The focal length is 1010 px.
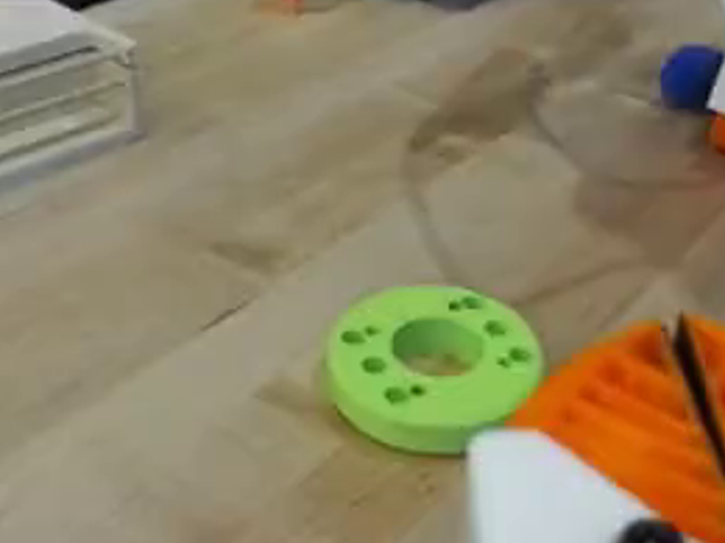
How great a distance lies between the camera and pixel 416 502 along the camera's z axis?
0.37 metres

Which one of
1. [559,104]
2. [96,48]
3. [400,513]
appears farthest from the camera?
[559,104]

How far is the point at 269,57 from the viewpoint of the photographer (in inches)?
26.56

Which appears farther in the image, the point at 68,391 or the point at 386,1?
the point at 386,1

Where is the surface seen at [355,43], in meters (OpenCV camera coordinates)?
(-0.004, -0.155, 0.697)

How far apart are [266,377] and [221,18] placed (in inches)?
14.89

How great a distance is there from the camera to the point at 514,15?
2.466 ft

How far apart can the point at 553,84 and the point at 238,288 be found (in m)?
0.29

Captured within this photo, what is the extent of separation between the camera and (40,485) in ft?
1.22

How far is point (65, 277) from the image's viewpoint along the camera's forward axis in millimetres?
472

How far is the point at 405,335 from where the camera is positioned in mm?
422

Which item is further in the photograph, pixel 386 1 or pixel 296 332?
pixel 386 1

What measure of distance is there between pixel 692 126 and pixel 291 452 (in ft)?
1.19

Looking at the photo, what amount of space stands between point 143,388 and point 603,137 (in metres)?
0.33

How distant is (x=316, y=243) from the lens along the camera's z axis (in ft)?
1.65

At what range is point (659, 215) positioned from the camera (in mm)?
532

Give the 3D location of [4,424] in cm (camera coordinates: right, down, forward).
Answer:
(-13.6, 5.9, 39.5)

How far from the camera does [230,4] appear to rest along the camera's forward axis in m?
0.74

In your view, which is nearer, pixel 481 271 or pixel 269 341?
pixel 269 341

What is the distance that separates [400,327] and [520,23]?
39.1cm

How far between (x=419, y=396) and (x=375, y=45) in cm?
36.7

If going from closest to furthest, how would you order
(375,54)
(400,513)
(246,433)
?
(400,513), (246,433), (375,54)

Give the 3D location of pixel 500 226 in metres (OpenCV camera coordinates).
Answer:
(0.071, -0.023, 0.519)
